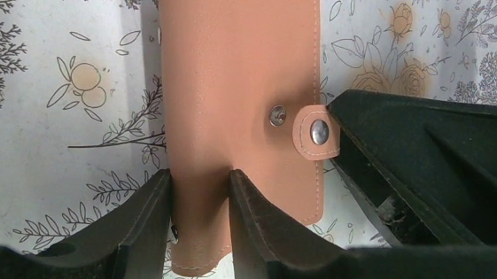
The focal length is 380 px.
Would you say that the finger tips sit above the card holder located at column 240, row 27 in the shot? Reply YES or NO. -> NO
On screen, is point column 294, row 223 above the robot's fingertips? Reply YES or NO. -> NO
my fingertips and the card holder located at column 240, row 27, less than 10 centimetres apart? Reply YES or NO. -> YES
